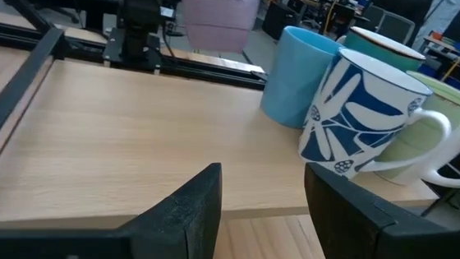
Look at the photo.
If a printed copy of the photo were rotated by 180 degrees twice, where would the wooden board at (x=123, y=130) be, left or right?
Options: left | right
left
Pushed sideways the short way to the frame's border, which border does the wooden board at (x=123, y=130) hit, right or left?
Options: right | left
left
